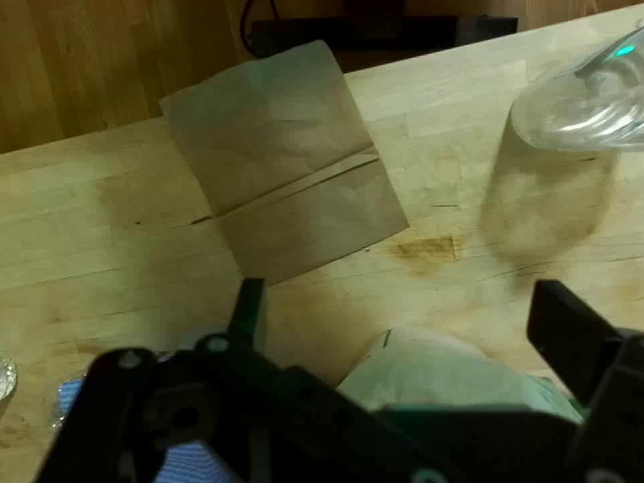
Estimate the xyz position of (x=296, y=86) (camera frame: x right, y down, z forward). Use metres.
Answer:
(-0.024, -0.143, 0.456)

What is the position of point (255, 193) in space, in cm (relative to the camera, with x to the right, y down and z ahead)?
(-6.5, -4.7, 47.5)

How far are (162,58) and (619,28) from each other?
95.4 cm

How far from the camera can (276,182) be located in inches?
18.55

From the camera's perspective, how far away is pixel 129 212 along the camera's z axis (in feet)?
1.61

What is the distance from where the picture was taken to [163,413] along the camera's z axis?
10.9cm

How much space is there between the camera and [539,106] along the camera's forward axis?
404 mm

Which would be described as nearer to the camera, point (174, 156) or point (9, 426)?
point (174, 156)

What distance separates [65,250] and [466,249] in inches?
16.00

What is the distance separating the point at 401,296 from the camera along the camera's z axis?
477 millimetres

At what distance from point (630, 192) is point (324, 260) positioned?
0.902 feet

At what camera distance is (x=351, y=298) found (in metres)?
0.48

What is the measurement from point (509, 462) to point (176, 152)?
17.60 inches

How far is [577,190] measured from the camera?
441mm

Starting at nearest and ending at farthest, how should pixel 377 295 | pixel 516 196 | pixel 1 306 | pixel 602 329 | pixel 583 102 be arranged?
pixel 602 329 < pixel 583 102 < pixel 516 196 < pixel 377 295 < pixel 1 306

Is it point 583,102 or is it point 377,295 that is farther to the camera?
point 377,295

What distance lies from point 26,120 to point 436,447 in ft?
4.51

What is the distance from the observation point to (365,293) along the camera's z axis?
0.48m

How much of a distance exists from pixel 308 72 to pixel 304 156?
77 millimetres

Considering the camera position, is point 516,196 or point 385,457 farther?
point 516,196

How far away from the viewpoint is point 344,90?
0.45m

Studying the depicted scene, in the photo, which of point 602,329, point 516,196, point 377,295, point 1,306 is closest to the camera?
point 602,329

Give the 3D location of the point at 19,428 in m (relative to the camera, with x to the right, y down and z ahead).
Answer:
(-0.349, 0.217, 0.555)
